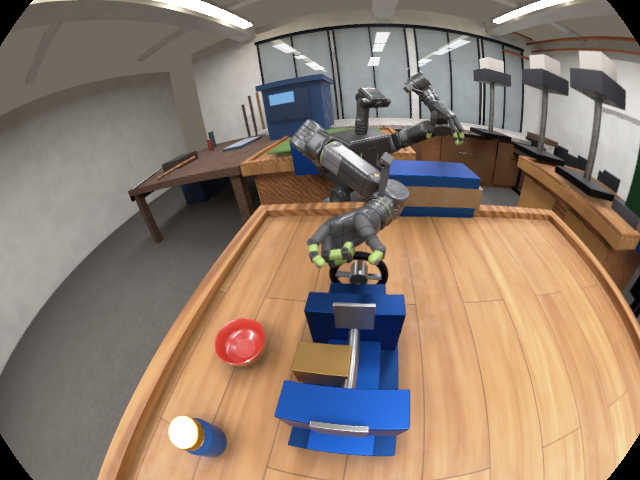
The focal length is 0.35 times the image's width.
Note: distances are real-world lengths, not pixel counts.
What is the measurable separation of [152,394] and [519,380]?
0.725 meters

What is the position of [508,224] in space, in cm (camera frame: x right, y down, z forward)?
(72.2, -5.9, 65.2)

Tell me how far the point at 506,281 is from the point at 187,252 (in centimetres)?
278.8

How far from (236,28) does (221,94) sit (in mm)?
1787

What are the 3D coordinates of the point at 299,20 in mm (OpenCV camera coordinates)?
(-411, -4399, 2980)

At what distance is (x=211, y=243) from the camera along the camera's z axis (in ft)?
7.965

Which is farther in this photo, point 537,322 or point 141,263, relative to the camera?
point 141,263

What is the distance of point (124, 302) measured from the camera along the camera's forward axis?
1699 mm

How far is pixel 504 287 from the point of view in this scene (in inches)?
17.29

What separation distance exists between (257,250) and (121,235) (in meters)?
4.317

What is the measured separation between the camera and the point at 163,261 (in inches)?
88.23

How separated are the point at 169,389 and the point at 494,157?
4142 mm

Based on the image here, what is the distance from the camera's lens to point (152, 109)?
3.939 meters

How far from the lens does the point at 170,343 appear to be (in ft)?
1.294

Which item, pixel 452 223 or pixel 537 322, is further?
pixel 452 223

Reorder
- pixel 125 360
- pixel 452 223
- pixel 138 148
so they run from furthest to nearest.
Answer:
pixel 138 148 → pixel 125 360 → pixel 452 223

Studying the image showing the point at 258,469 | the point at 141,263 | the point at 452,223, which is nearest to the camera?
the point at 258,469

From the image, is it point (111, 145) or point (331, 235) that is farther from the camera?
point (111, 145)

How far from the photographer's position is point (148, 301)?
1.707 m

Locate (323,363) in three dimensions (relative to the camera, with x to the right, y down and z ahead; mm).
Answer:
(5, 169, 277)

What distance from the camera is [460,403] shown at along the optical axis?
0.262 metres

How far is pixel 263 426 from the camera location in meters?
0.281

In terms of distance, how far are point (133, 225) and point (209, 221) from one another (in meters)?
2.185
